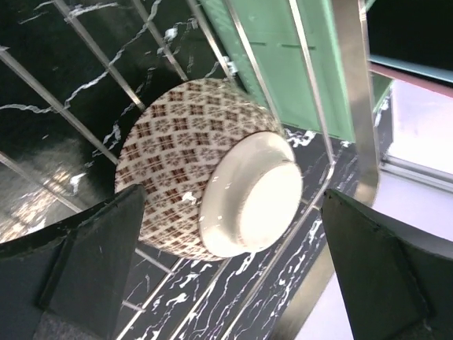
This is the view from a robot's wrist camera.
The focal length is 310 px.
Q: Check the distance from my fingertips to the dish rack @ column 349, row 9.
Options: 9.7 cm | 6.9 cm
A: 9.7 cm
